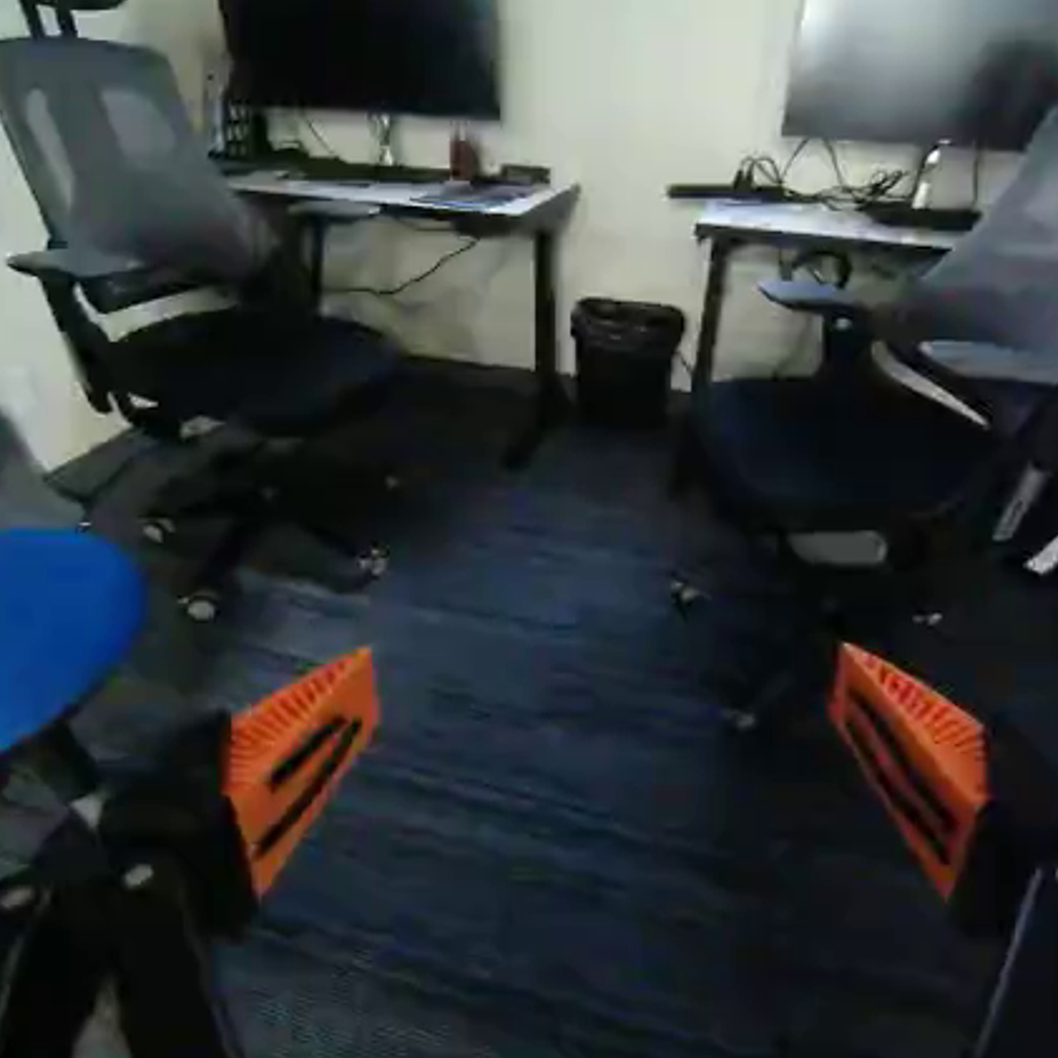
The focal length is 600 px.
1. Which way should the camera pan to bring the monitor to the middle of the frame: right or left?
Left.
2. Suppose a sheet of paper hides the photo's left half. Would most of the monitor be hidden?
Yes.
